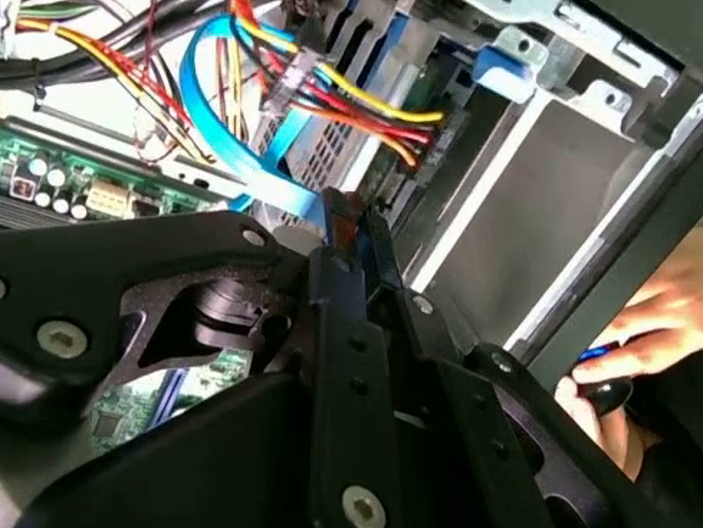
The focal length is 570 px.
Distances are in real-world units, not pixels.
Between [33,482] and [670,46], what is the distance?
172 millimetres

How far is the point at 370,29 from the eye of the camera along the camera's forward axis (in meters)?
0.21

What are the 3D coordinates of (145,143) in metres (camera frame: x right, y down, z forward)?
(-0.108, -0.063, 0.291)

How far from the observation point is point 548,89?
174 mm

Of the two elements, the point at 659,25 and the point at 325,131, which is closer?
the point at 659,25

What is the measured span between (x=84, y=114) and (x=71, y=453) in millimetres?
256

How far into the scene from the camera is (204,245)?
3.98 inches

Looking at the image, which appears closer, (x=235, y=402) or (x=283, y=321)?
(x=235, y=402)

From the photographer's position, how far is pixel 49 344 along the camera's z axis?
0.217 ft

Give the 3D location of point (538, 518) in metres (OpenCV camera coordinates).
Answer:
(0.025, 0.034, 0.077)

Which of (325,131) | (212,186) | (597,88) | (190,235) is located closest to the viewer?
(190,235)

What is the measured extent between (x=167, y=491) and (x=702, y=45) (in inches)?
6.64

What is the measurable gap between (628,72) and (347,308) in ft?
0.37

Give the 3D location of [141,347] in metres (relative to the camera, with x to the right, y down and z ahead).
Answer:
(-0.036, 0.014, 0.095)

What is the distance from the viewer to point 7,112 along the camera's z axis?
265 mm

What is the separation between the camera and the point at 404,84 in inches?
6.61

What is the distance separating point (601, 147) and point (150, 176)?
0.22 m

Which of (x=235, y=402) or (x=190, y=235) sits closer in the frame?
(x=235, y=402)

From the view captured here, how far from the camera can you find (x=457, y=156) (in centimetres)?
17.8

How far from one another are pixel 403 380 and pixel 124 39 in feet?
0.63

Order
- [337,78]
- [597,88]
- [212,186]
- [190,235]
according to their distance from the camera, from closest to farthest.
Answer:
[190,235] → [337,78] → [597,88] → [212,186]

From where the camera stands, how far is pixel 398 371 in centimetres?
11.2

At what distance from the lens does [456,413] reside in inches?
3.56
